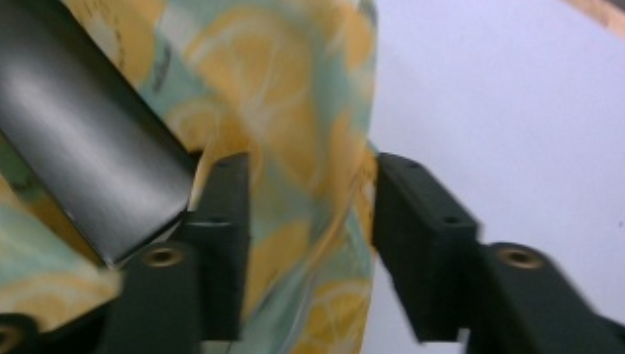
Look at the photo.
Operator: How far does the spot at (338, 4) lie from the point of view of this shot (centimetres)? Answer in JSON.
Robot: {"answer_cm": 11.6}
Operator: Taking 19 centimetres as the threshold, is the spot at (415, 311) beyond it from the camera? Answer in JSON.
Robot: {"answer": false}
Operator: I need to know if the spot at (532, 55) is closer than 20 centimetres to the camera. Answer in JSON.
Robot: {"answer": false}
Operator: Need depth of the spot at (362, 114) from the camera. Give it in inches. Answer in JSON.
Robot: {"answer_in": 4.8}
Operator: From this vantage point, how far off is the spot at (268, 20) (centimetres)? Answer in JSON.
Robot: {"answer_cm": 12.0}
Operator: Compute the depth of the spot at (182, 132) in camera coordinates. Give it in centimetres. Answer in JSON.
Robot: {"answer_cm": 14.4}
